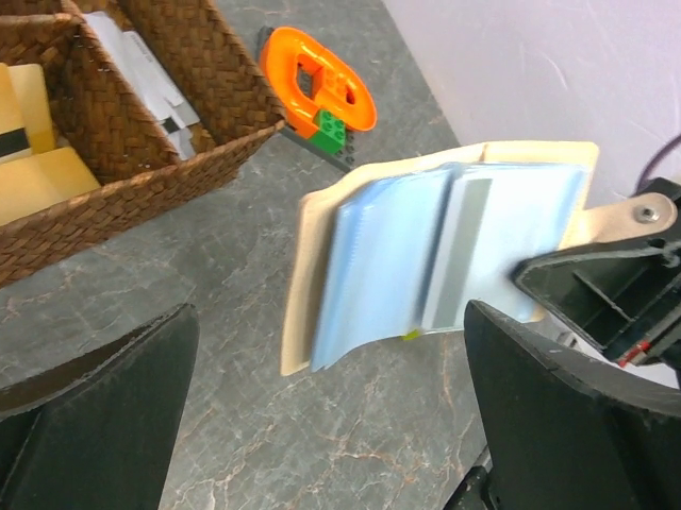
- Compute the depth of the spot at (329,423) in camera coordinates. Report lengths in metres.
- Roughly 0.344 metres.
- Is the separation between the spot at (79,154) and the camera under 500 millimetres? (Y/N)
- Y
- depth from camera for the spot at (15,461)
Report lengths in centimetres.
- 6.5 centimetres or so.
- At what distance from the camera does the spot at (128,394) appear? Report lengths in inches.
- Looks like 3.9 inches.
